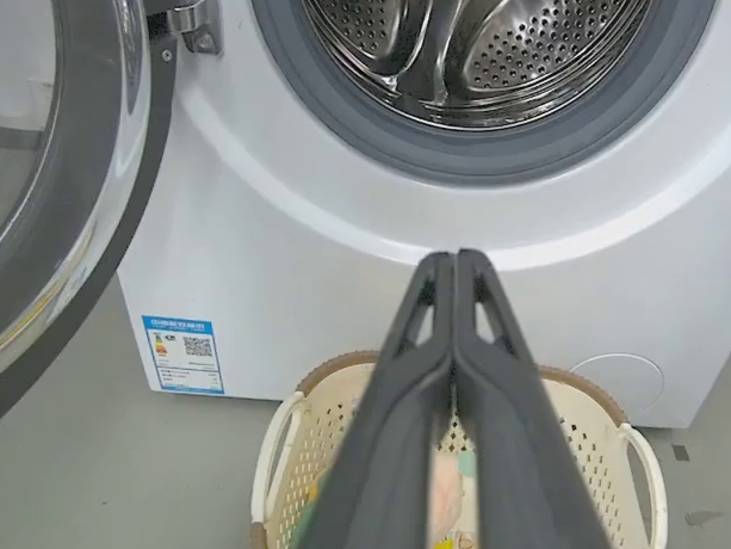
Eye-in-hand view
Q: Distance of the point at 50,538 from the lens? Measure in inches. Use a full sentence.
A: From the viewpoint of this photo, the point at 50,538 is 23.2 in away.
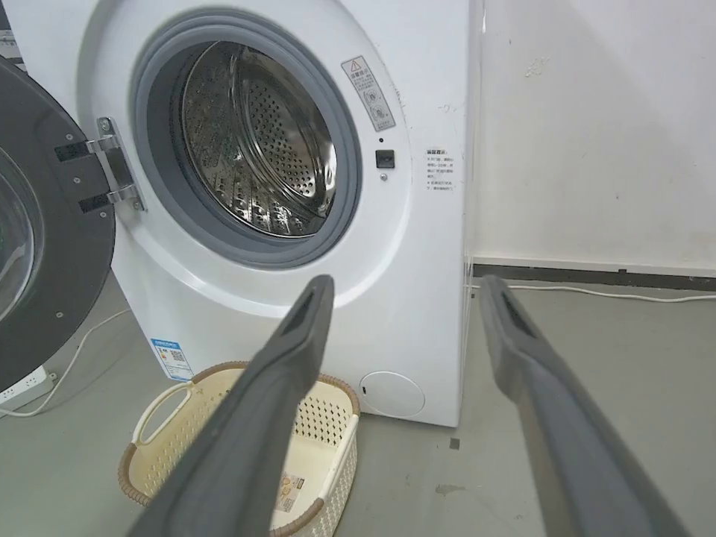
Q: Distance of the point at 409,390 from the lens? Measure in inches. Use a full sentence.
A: From the viewpoint of this photo, the point at 409,390 is 23.9 in away.
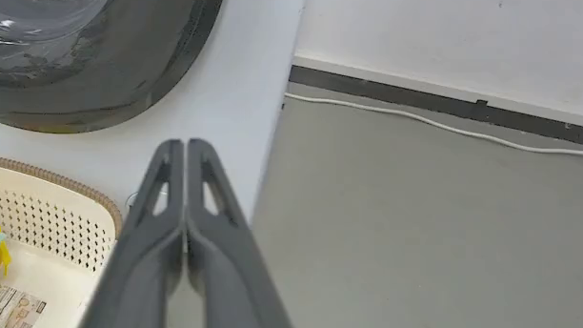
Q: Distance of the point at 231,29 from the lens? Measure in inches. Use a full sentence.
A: From the viewpoint of this photo, the point at 231,29 is 17.5 in away.
